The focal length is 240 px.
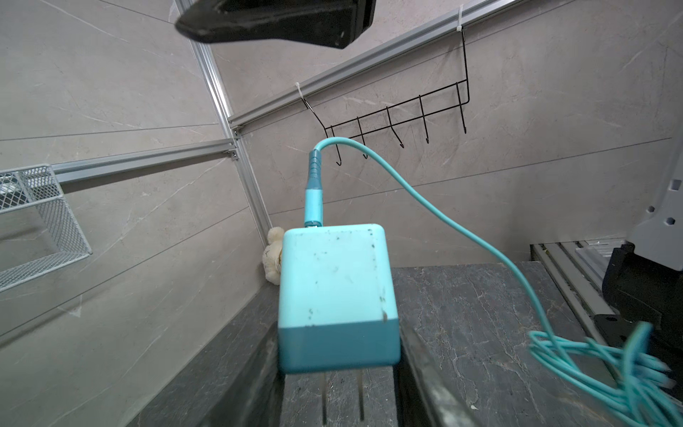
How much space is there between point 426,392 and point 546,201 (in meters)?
0.615

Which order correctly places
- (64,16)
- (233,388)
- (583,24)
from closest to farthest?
(233,388) → (583,24) → (64,16)

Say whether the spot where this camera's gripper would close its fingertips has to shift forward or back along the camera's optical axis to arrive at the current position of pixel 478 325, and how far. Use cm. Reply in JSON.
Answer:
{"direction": "forward", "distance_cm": 30.1}

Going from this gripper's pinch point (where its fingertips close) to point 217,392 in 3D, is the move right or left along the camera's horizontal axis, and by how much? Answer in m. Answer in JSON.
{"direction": "left", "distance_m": 0.220}

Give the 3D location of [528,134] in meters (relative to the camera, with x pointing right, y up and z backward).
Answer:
(0.382, 0.130, -0.487)

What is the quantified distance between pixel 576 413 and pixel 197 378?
58.9 centimetres

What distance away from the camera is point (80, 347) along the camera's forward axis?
1.331ft

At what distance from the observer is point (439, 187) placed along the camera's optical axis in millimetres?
585

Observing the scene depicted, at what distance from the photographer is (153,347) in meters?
0.495

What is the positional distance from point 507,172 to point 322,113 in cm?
45.7

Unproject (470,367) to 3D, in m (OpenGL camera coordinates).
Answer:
(0.182, -0.219, -0.337)

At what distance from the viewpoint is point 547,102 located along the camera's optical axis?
46.0 cm

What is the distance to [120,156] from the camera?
0.471m

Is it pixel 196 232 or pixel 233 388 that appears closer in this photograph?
pixel 233 388

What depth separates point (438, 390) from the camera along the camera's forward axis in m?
0.061

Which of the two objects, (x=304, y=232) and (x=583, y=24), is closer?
(x=304, y=232)

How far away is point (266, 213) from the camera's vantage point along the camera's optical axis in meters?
0.810

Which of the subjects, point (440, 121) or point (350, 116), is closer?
point (440, 121)

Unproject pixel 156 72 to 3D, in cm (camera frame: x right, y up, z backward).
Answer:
(-45.0, 29.5, -57.6)

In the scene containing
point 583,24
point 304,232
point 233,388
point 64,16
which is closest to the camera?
point 233,388

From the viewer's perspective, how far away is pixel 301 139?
0.684 m

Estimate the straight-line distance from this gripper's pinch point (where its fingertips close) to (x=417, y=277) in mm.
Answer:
513

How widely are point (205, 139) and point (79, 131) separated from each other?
25.5 centimetres

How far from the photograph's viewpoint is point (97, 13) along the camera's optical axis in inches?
19.21

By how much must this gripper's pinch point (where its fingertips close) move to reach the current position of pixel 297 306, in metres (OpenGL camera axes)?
(-0.014, 0.018, 0.014)

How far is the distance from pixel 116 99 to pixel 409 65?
63.0cm

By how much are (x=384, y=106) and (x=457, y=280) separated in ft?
1.329
